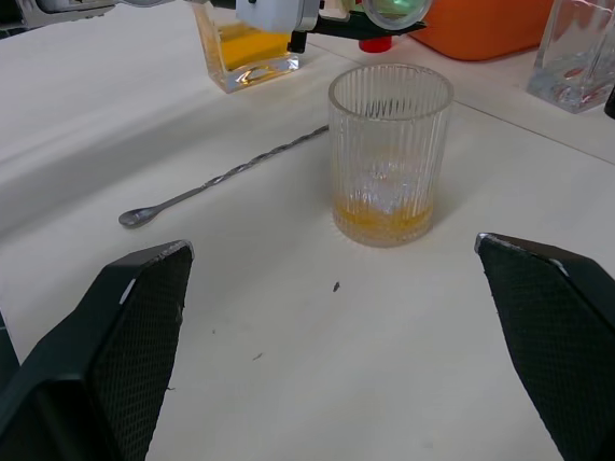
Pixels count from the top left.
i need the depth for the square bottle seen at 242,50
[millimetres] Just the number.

421

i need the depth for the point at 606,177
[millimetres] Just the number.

308

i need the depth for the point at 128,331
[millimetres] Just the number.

66

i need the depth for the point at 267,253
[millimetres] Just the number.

275

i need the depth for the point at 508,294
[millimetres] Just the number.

92

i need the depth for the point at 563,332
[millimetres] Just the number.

73

